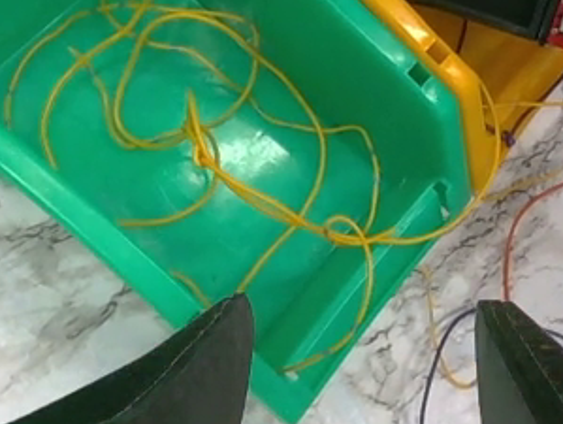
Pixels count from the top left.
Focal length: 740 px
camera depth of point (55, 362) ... 11.4 in
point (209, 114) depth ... 12.3 in
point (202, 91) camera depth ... 12.3 in
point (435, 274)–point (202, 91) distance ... 5.1 in
